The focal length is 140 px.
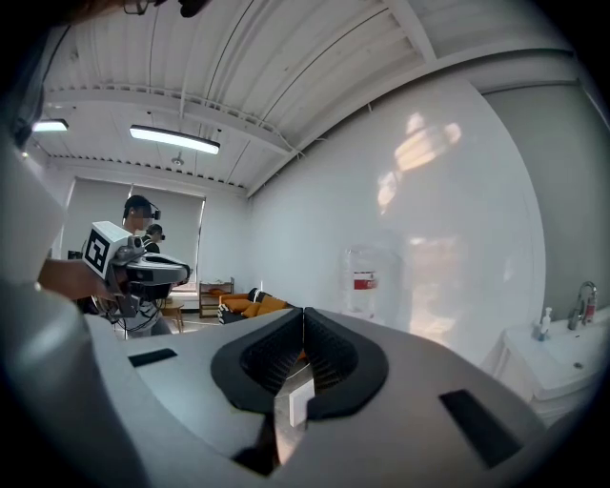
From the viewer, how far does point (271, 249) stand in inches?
91.16

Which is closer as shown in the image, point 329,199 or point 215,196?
point 329,199

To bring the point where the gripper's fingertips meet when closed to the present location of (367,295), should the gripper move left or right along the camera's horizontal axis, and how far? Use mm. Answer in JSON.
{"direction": "right", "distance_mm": 357}

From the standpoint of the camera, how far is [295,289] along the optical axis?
5.639 feet

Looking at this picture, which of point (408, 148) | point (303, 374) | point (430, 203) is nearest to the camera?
point (430, 203)

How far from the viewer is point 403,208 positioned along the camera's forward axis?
2.932ft

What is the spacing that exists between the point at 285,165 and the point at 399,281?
2353mm

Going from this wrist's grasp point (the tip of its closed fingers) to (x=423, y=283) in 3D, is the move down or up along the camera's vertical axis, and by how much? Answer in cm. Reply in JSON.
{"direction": "down", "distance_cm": 21.3}

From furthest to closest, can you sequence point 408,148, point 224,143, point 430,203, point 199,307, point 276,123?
1. point 199,307
2. point 224,143
3. point 276,123
4. point 408,148
5. point 430,203

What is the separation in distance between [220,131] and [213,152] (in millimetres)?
385

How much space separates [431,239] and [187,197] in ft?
13.155

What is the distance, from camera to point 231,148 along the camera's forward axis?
190.6cm

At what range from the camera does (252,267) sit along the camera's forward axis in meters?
2.896

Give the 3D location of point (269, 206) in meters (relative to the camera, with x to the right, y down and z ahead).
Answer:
(-0.680, -0.638, 2.565)

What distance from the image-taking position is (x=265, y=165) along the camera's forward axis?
2447 mm

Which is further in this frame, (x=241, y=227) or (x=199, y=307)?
(x=241, y=227)

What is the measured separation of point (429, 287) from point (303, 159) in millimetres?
2047

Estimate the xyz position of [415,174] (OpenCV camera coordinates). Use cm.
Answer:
(77.4, -47.2, 83.3)

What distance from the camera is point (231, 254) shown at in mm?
2994

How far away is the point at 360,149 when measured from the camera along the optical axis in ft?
3.947

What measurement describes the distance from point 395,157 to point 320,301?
146.5 cm

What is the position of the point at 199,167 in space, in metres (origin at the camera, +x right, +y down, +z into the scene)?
(-2.082, -1.444, 2.265)

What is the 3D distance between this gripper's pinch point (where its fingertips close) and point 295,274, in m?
1.690

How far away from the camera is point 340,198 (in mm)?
1347

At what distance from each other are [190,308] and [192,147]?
9.366ft

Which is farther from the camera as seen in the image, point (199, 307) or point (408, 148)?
point (199, 307)

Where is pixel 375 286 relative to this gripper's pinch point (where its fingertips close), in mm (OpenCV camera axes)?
(411, 214, 675)
